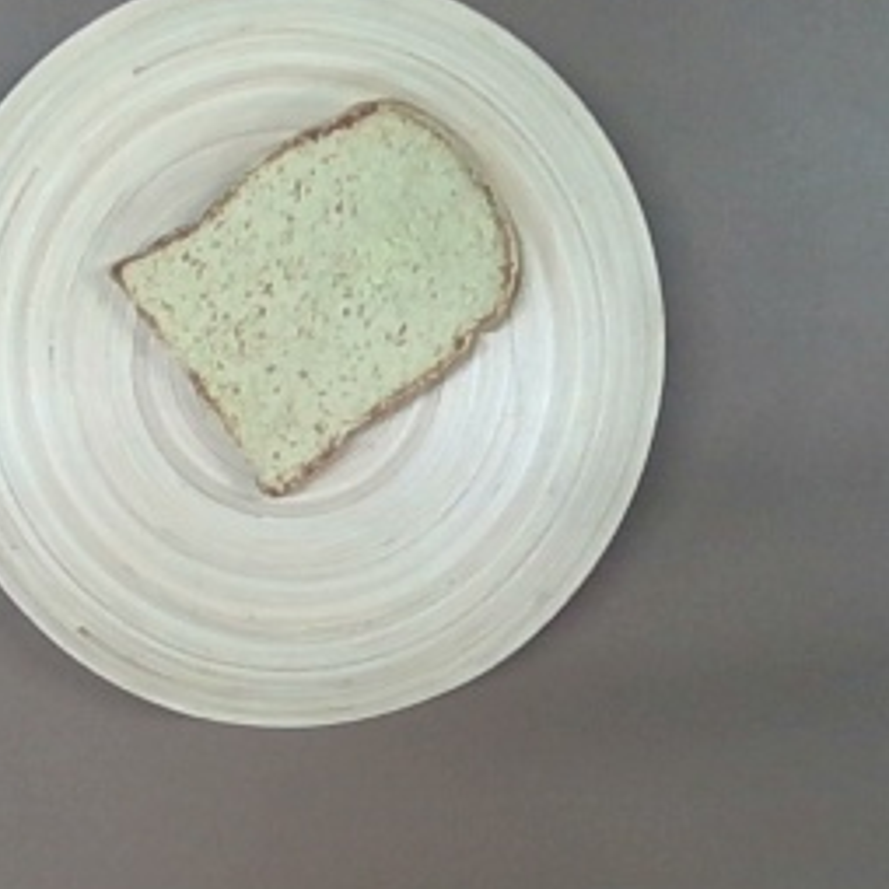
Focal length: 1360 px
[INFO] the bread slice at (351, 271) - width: 138 mm
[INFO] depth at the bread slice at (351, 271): 546 mm
